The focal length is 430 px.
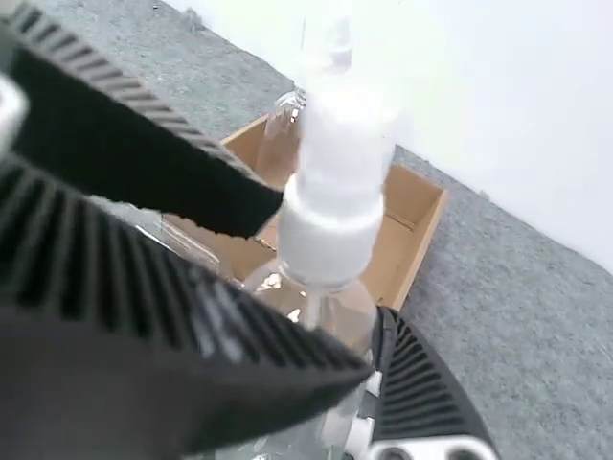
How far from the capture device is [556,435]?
0.930 feet

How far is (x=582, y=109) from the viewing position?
38.1 centimetres

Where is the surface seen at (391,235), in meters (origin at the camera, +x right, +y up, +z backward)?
(0.064, -0.004, -0.365)

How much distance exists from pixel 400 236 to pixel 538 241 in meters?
0.17

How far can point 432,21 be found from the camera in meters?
0.41

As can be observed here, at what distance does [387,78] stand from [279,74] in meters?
0.13

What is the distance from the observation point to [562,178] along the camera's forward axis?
417 millimetres

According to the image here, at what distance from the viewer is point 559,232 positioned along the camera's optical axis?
0.44m

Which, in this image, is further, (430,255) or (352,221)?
(430,255)

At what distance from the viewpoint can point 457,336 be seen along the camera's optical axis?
0.32 meters

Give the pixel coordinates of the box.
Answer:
[421,216]

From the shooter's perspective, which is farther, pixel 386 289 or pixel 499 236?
pixel 499 236

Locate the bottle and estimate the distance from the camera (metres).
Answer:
[330,201], 0.089 metres

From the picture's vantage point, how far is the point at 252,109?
1.440 feet

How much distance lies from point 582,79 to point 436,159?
0.15m

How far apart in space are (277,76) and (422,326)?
1.113ft

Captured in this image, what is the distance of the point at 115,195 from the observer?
10.3cm

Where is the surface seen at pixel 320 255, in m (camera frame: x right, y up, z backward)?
(0.001, -0.006, -0.097)
